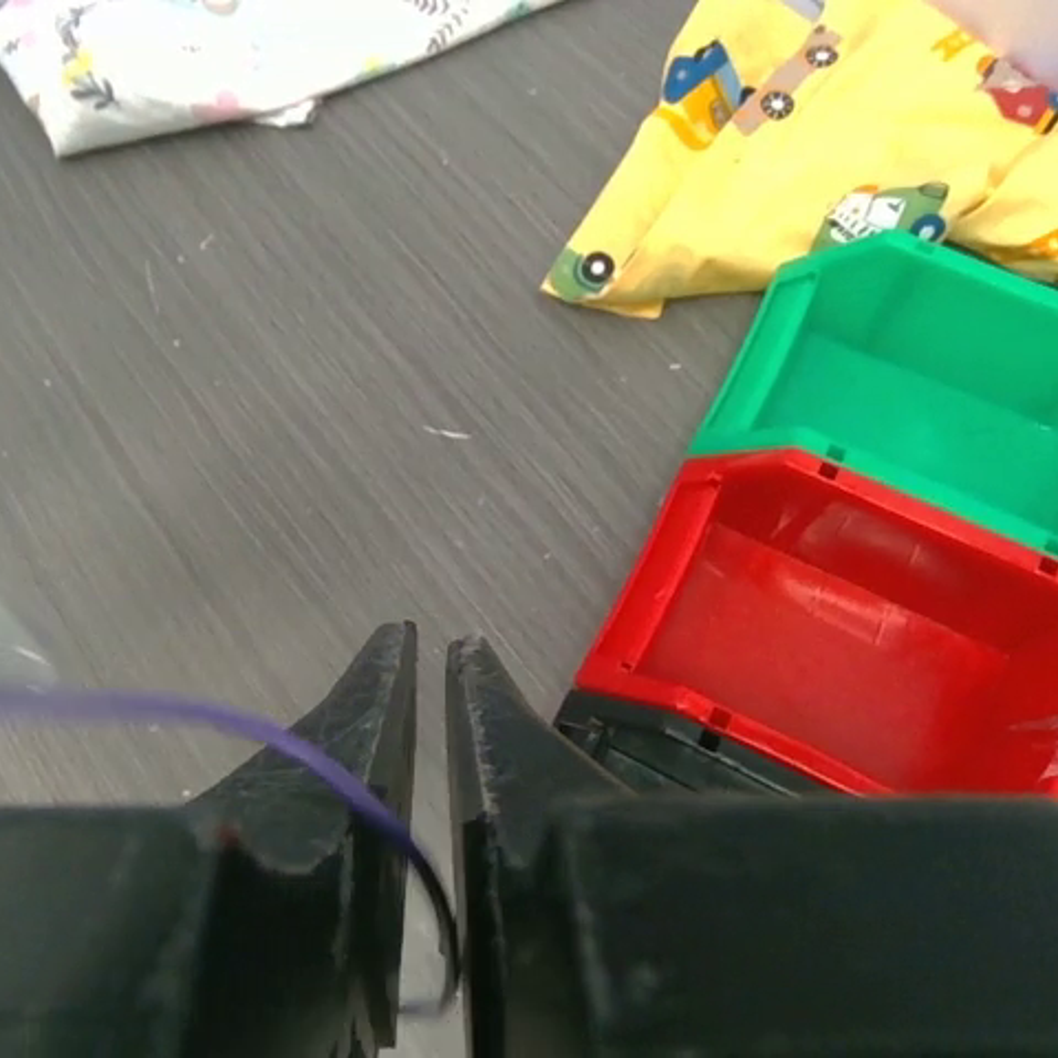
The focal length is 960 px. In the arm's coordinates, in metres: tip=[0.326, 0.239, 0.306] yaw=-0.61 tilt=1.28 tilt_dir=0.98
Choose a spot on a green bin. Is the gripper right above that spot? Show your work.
Green bin: at (1006, 397)
Where the gripper would land: (473, 848)
Offset right in the image ≈ 0.263 m
Offset up in the image ≈ 0.206 m
Image right, in the arm's axes = (cos(yaw), sin(yaw)) = (cos(-0.61), sin(-0.61)) = (0.820, -0.573)
Image up, in the arm's axes = (-sin(yaw), cos(yaw)) = (0.573, 0.820)
Move = offset right × image right + offset up × image up = 0.263 × (0.820, -0.573) + 0.206 × (0.573, 0.820) = (0.334, 0.018) m
Goal = tip + move = (0.326, 0.239) + (0.334, 0.018) = (0.660, 0.257) m
Distance to move = √(0.334² + 0.018²) = 0.334 m
Lined up (within 0.02 m)? 0.334 ≥ 0.02, so no
